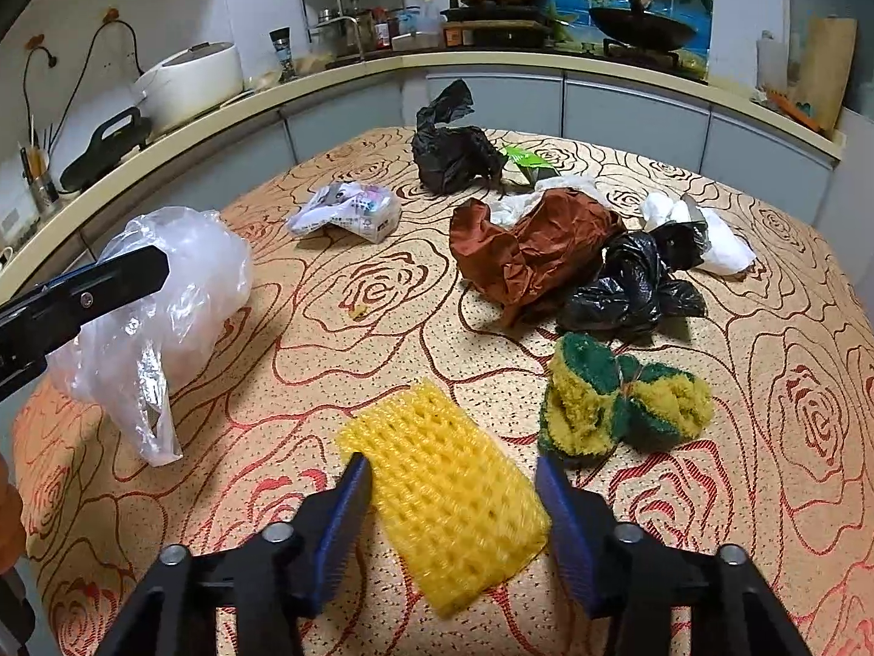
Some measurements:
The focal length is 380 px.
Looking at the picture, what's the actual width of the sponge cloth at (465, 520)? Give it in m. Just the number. 0.046
